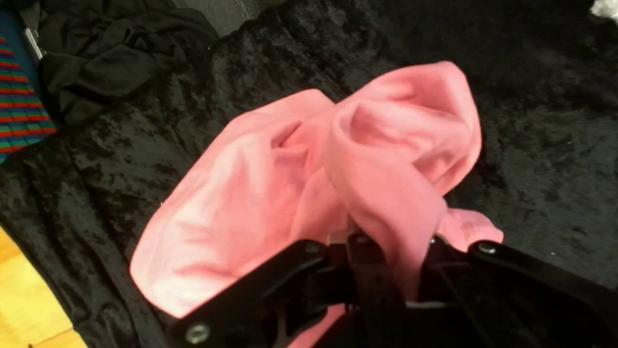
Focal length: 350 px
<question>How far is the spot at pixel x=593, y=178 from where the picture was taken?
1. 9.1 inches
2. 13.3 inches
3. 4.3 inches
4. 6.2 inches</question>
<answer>1.</answer>
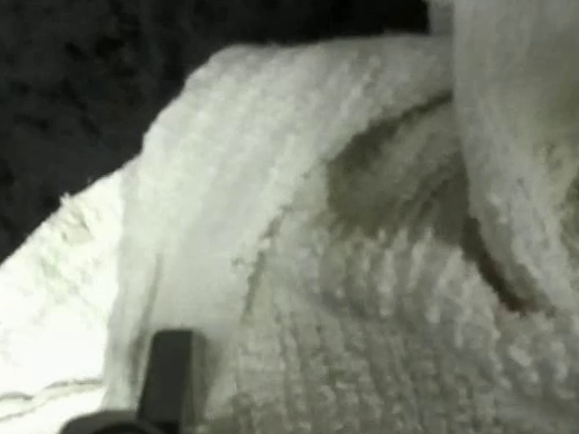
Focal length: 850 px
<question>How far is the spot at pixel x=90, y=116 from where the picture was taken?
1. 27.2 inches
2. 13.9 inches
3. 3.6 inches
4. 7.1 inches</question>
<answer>4.</answer>
